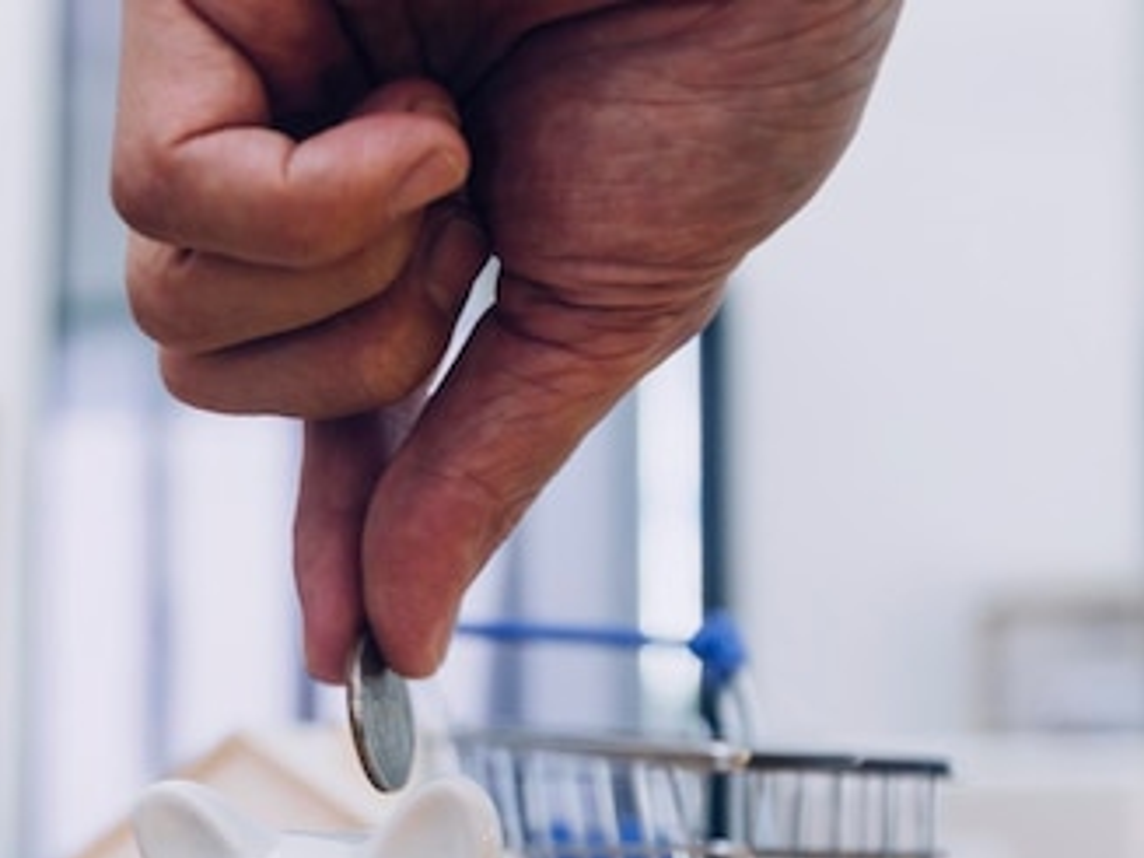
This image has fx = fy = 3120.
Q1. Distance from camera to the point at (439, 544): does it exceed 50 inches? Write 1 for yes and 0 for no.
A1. 0

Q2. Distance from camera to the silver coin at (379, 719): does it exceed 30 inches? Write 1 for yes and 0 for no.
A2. 0

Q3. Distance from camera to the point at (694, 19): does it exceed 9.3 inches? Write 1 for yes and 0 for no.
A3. 1

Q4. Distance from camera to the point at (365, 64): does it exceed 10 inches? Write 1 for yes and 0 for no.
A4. 1

